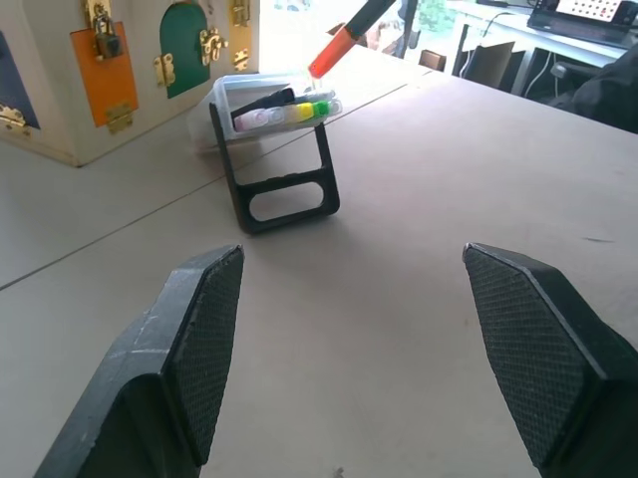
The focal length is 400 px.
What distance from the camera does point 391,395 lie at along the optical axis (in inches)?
7.59

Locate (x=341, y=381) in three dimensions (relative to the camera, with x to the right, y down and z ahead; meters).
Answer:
(0.011, 0.070, 0.196)

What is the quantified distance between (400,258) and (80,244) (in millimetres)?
209

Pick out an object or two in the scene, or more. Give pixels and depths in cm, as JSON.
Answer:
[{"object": "dark barrel", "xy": [267, 99], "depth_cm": 25.0}]

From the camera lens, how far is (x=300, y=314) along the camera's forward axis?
225mm

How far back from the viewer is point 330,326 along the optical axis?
22.0 centimetres

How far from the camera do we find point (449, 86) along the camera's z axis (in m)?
0.556

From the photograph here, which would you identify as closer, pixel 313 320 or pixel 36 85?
pixel 313 320

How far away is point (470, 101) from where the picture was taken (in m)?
0.522

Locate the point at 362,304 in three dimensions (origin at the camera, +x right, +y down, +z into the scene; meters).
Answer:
(0.026, 0.038, 0.236)

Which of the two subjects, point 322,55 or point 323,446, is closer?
point 323,446

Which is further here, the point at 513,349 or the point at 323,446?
the point at 323,446

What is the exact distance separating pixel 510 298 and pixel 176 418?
0.067 m

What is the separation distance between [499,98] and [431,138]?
20.0cm

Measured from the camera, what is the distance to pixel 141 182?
0.307 meters

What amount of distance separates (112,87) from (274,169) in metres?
0.143

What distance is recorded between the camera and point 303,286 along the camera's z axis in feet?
0.795

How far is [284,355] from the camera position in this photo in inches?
7.99
